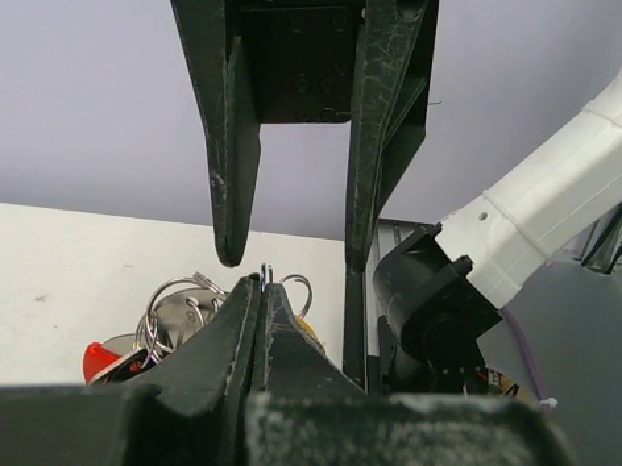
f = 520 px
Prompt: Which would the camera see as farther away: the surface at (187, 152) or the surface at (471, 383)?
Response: The surface at (187, 152).

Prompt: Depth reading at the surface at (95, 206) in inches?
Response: 29.0 inches.

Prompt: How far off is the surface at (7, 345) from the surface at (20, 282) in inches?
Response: 4.0 inches.

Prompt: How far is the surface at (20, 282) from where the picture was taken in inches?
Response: 21.4 inches.

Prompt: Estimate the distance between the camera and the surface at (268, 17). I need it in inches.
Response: 7.0 inches.

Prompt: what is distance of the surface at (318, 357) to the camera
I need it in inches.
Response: 3.6 inches.

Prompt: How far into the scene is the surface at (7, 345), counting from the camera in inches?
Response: 18.3 inches.

